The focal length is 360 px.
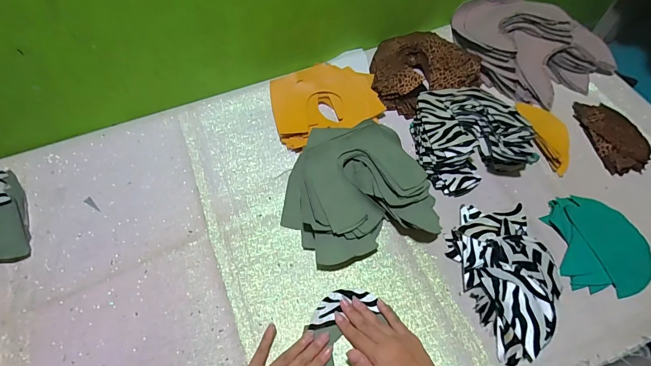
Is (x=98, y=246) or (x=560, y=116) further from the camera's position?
(x=560, y=116)

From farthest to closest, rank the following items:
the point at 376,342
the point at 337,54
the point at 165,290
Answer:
the point at 337,54 > the point at 165,290 > the point at 376,342

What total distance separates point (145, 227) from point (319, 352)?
316mm

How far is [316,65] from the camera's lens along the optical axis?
66.7 centimetres

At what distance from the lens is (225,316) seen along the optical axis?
0.475 metres

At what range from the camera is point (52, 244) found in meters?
0.529

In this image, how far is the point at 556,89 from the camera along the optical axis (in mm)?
638

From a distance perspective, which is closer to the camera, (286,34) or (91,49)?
(91,49)

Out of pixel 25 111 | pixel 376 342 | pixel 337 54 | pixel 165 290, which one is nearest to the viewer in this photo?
pixel 376 342

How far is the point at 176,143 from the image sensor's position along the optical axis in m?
0.618

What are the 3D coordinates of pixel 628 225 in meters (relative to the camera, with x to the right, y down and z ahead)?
(0.427, 0.060, 0.506)

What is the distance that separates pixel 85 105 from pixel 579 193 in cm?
79.9

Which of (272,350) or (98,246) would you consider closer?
(272,350)

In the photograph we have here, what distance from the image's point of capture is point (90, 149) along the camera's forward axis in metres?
0.608

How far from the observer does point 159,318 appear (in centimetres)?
47.7

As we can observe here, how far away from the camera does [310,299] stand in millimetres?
483

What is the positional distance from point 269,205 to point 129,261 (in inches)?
8.38

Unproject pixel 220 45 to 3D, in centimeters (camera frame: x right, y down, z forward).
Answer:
(-17.7, -23.1, 60.2)

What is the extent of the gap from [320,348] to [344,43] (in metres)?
0.538

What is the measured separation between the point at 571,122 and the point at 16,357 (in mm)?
886

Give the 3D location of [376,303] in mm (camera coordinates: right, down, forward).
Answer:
(67, 159, 472)

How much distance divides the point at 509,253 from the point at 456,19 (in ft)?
1.652

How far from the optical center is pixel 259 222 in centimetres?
54.3
